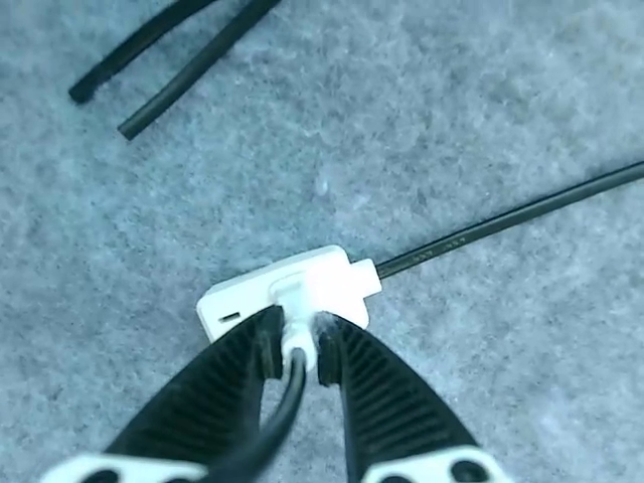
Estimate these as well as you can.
<question>depth from camera for the spot at 154,127
Give it in cm. No need to be exact. Write numbers in words.</question>
<answer>Eleven centimetres</answer>
<question>How much more distant than the spot at 567,104 is the spot at 559,447, in cm? No need to be exact. Write numbers in words.</question>
<answer>Four centimetres</answer>
<question>What depth does the camera see the spot at 140,296 at, in cm? No need to be exact. Write numbers in words.</question>
<answer>Thirteen centimetres</answer>
<question>what is distance of the spot at 533,312 to the camera
Give it in cm. No need to be exact. Write numbers in words.</question>
<answer>Thirteen centimetres</answer>
<question>Where along the depth axis is the spot at 140,322, counting from the camera, in cm? No need to be exact. Write numbers in words.</question>
<answer>Thirteen centimetres</answer>
<question>From where this photo was taken, how far away is the spot at 129,229, in cm? No need to be exact. Write numbers in words.</question>
<answer>Twelve centimetres</answer>
